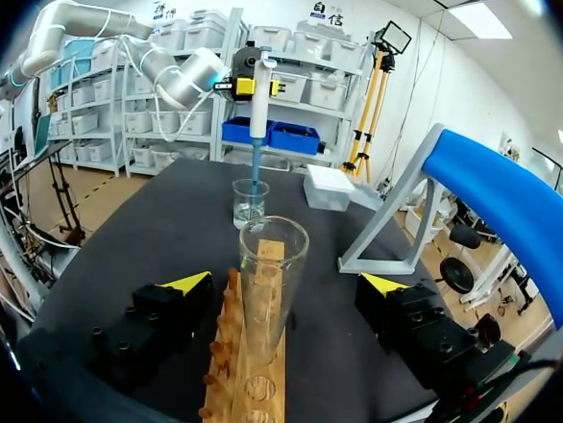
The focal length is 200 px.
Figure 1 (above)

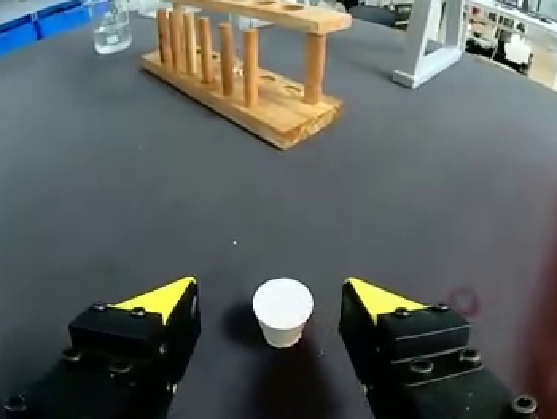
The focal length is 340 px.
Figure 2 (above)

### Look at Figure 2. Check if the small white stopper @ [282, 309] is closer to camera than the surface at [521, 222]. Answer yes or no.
Yes

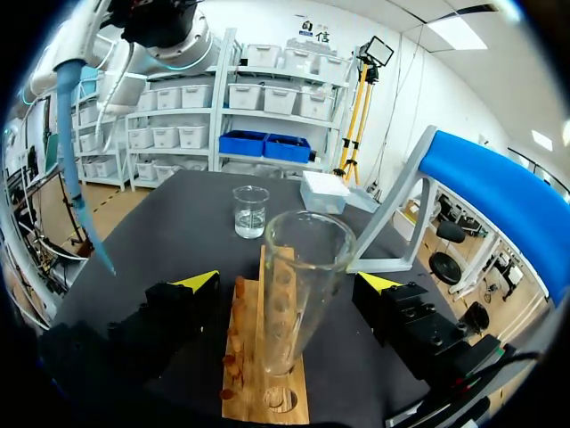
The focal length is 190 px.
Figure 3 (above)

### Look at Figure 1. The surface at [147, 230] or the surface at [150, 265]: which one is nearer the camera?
surface at [150, 265]

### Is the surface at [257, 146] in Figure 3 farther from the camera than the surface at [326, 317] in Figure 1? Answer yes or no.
Yes

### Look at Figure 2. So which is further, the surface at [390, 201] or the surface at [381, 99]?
surface at [381, 99]

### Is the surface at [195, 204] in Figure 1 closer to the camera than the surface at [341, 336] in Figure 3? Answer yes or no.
No

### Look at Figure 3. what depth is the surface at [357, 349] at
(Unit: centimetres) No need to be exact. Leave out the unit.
18

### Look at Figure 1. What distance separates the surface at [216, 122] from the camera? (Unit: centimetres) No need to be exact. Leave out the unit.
161

